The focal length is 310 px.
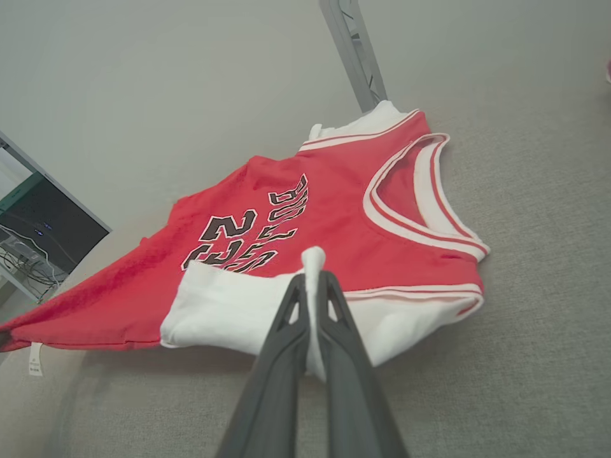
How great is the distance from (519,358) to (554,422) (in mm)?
33

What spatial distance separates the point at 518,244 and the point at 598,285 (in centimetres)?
4.9

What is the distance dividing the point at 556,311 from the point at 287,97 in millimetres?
616

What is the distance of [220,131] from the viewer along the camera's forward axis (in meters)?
0.736

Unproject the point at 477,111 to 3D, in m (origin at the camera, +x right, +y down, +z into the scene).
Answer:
(0.191, -0.130, 0.354)

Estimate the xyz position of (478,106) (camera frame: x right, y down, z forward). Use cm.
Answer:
(19.6, -13.9, 36.2)

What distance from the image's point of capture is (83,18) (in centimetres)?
61.2

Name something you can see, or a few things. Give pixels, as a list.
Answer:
- garment [349,217]

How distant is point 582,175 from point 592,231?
0.188ft

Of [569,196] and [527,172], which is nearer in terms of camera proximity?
[569,196]

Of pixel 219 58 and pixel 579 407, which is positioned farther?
pixel 219 58

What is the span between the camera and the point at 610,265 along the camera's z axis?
17.2 cm

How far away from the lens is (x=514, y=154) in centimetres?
27.2

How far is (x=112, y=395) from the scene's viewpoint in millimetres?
283

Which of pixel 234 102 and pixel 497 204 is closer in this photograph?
pixel 497 204

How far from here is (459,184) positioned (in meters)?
0.274

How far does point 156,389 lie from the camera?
0.862 ft

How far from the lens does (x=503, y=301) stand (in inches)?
7.29
